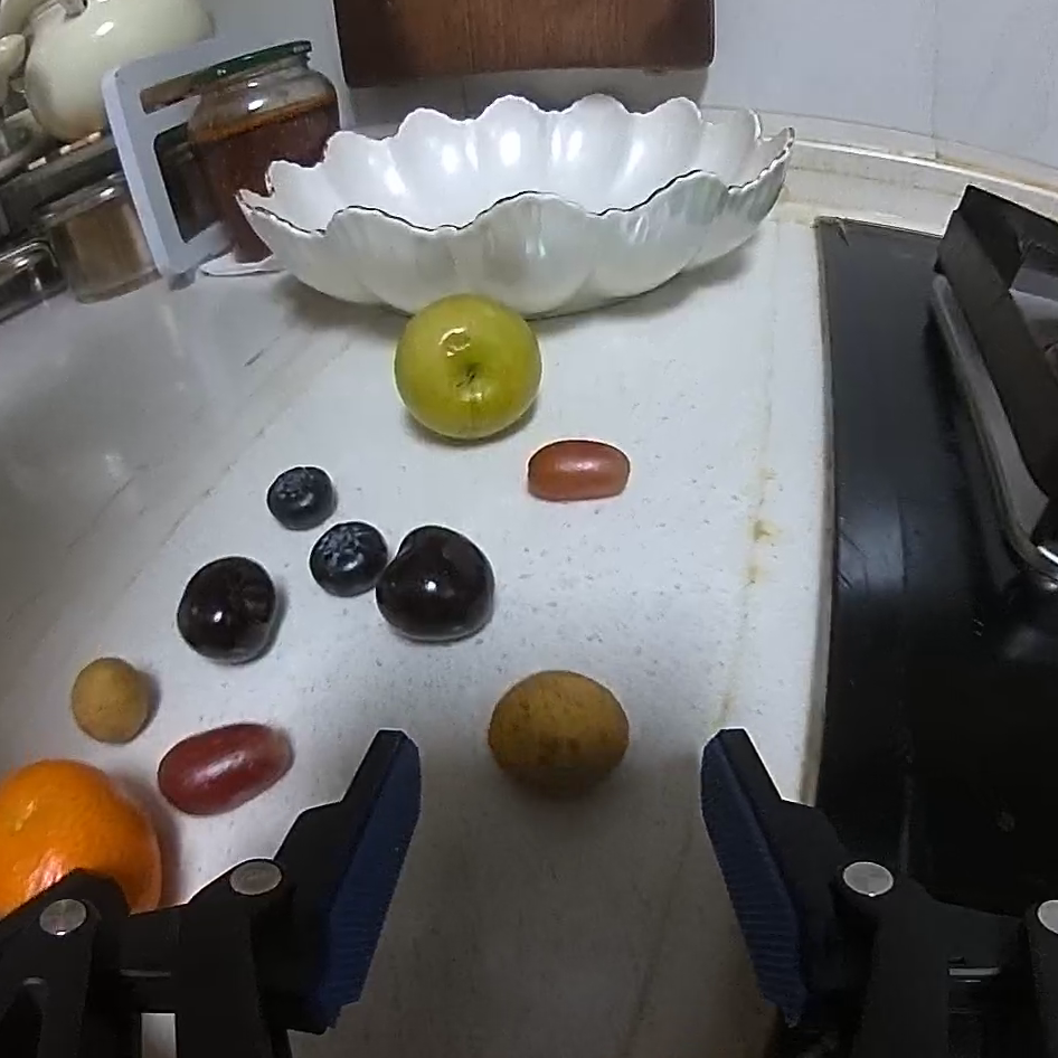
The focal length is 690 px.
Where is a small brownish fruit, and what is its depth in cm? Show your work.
Pixel: (559, 730)
Edge pixels: (497, 701), (619, 762)
Span in the image = √((619 − 497)² + (762 − 701)²) = 136 px
True span ≈ 2.7 cm
Depth = focal length × true span / span in the image = 690 × 2.7 / 136 = 13.7 cm
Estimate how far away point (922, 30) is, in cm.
29.8
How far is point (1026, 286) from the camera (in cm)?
25.2
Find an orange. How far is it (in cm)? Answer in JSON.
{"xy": [56, 816], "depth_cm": 10.3}
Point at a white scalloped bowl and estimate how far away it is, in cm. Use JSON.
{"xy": [591, 216], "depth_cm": 21.7}
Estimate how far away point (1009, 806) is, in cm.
11.9
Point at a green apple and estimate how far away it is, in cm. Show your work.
Pixel: (466, 357)
Edge pixels: (468, 294), (468, 440)
Span in the image = 440 − 294 = 146 px
True span ≈ 4.7 cm
Depth = focal length × true span / span in the image = 690 × 4.7 / 146 = 22.2 cm
